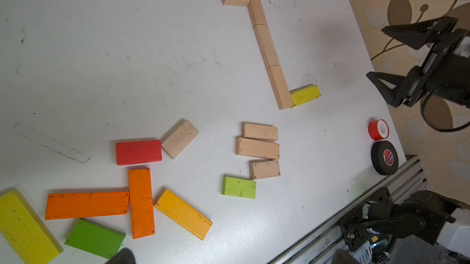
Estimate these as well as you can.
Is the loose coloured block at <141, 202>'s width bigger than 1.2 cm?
yes
